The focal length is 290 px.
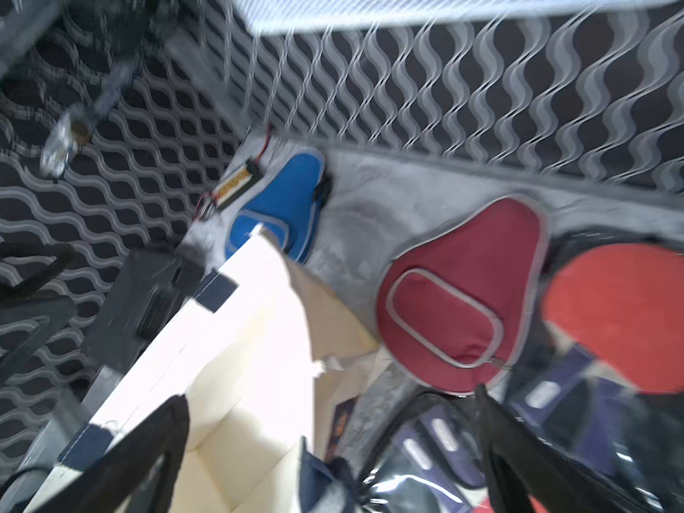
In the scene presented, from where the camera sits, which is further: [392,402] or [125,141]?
[125,141]

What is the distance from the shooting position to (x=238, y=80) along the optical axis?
667 mm

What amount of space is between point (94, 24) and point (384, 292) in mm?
675

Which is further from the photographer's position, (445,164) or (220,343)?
(445,164)

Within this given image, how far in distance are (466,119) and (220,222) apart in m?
0.546

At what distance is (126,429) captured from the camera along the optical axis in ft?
0.909

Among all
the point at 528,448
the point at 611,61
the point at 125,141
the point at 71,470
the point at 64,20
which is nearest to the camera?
the point at 528,448

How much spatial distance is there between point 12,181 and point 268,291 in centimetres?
52.5

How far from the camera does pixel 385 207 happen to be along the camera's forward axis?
1.782 ft

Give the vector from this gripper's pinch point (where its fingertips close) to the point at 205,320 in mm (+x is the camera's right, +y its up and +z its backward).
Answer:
(-146, -14, -210)

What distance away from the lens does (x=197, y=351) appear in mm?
312

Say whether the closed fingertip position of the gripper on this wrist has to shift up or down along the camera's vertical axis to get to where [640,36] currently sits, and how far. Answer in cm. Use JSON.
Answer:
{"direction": "up", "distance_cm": 26.2}

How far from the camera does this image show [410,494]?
346 mm

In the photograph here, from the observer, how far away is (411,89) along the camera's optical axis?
18.92 inches

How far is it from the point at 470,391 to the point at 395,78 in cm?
45.9

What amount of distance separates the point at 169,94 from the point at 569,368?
2.855ft

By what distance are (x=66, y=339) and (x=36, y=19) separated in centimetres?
55.1

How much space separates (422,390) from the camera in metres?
0.409

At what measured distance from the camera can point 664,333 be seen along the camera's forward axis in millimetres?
333

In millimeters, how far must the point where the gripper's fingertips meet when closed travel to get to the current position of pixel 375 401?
361

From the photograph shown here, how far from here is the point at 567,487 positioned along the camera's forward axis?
6.5 cm

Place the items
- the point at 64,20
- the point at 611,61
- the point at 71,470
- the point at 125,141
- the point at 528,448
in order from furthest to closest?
the point at 125,141, the point at 64,20, the point at 611,61, the point at 71,470, the point at 528,448

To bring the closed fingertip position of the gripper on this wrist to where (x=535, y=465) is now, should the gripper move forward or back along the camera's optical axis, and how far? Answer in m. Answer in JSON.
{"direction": "back", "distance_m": 0.023}

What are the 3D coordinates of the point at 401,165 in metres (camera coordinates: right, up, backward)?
(0.117, 0.168, -0.569)

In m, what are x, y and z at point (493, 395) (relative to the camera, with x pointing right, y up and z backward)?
(0.190, -0.162, -0.366)

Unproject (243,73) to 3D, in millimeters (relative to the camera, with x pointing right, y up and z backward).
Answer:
(-222, 385, -638)

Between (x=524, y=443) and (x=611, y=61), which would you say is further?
(x=611, y=61)
